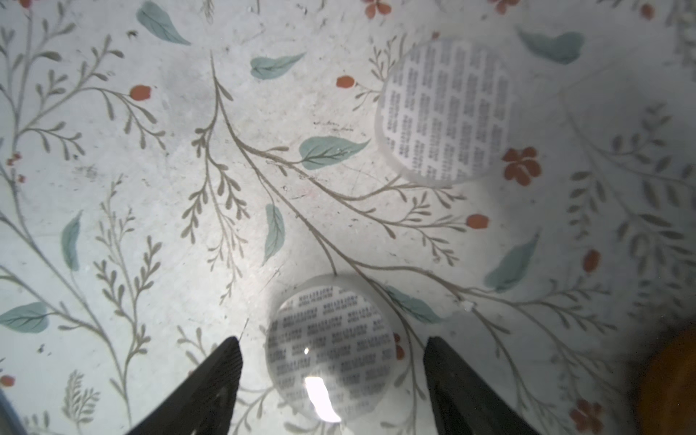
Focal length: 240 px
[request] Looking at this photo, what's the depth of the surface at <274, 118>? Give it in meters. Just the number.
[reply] 0.116
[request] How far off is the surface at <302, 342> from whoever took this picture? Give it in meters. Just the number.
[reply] 0.104
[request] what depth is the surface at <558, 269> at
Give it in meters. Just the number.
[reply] 0.106
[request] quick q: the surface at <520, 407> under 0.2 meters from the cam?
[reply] yes
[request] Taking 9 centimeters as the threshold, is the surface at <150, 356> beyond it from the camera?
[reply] yes
